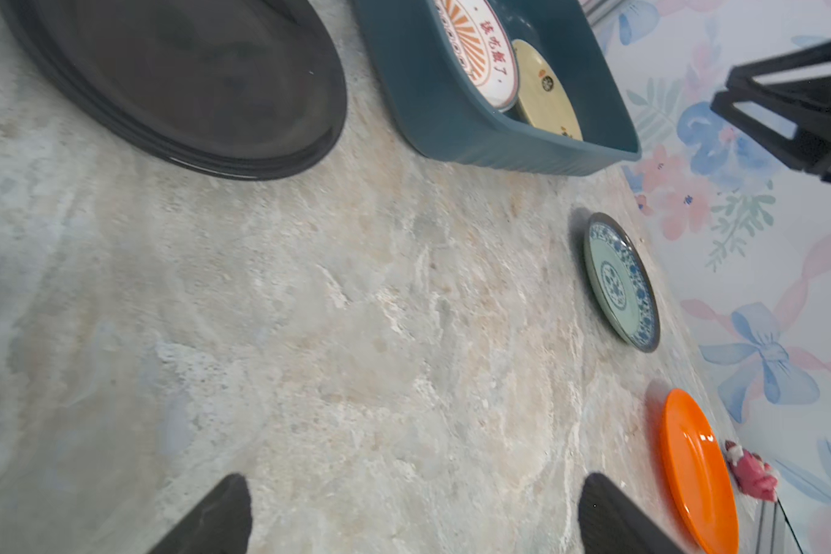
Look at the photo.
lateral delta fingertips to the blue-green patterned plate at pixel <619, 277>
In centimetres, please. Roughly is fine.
right 23cm
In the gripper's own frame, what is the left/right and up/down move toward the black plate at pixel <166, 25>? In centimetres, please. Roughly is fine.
left 12cm, then up 9cm
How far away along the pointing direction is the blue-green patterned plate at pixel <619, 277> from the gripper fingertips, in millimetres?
351mm
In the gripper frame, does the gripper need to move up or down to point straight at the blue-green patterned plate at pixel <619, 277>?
down
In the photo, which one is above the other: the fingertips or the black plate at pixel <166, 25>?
the black plate at pixel <166, 25>
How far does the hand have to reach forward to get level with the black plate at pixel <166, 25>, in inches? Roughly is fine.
6in
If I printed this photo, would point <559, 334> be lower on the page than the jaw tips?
no
